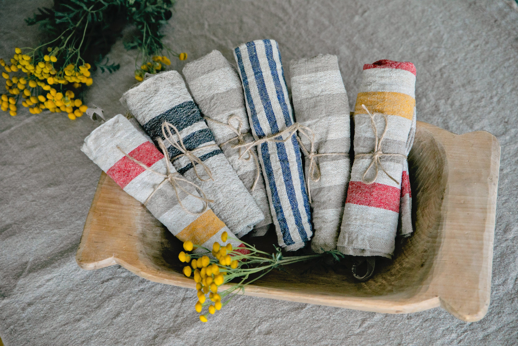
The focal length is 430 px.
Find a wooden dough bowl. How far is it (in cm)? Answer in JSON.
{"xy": [393, 283], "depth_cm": 48.7}
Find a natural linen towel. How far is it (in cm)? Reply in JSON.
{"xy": [276, 153], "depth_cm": 54.9}
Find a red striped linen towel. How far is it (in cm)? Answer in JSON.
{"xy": [384, 190], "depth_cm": 51.3}
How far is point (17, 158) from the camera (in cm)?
73.1
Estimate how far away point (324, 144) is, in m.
0.545
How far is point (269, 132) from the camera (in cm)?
55.1
